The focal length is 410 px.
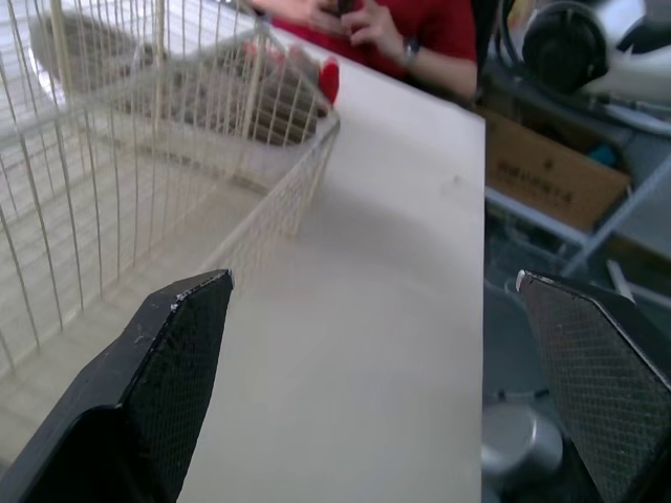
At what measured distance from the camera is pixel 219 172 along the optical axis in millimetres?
368

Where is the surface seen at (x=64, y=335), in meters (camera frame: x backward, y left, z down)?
(-0.232, 0.154, 0.047)

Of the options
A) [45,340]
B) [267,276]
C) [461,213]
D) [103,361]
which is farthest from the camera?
[461,213]

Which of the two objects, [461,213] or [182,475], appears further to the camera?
[461,213]

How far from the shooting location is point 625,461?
6.6 cm

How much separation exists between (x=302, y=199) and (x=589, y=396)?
0.315 meters

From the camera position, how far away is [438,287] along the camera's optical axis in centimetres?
36.4

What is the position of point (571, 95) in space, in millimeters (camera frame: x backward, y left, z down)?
(-301, -176, -117)

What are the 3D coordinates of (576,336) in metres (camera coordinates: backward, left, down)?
(-0.077, -0.046, 0.016)

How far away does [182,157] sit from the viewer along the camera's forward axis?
35.0 cm

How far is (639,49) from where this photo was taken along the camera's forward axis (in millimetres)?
281

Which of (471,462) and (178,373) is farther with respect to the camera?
(471,462)

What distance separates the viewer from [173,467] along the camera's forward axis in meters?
0.068

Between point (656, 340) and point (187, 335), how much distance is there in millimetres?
78

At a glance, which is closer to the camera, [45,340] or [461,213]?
[45,340]

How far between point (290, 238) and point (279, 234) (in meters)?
0.010

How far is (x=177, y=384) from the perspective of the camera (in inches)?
2.74

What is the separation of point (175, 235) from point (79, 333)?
0.325 feet

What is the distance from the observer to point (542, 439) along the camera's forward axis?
0.402 metres

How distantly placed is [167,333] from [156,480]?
0.022 meters

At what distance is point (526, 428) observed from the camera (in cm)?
41.3

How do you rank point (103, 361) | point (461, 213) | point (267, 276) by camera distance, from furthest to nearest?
1. point (461, 213)
2. point (267, 276)
3. point (103, 361)

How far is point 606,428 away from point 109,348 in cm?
8.4
